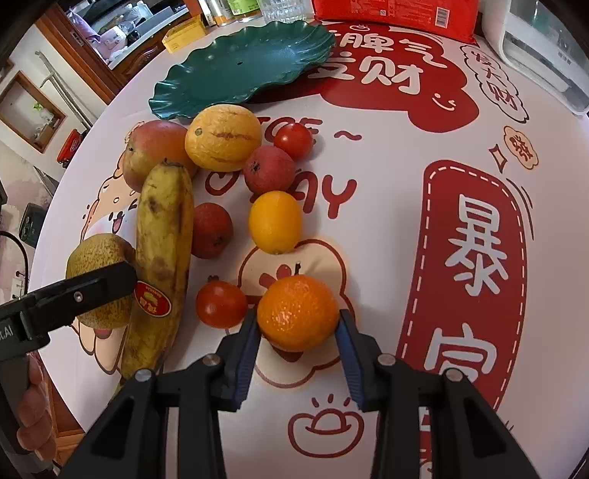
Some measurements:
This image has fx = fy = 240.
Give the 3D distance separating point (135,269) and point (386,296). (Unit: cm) 14.4 cm
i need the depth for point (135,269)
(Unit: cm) 10.8 cm
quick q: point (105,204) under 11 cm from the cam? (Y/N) N
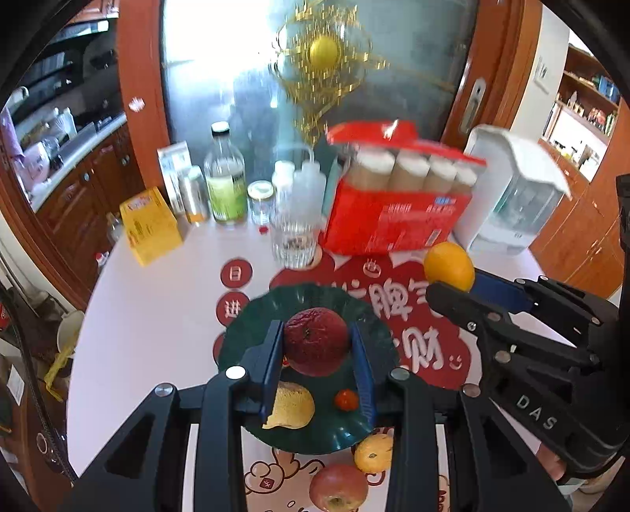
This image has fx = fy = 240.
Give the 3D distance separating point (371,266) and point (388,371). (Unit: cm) 36.4 cm
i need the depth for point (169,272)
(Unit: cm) 37.6 cm
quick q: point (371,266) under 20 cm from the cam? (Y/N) N
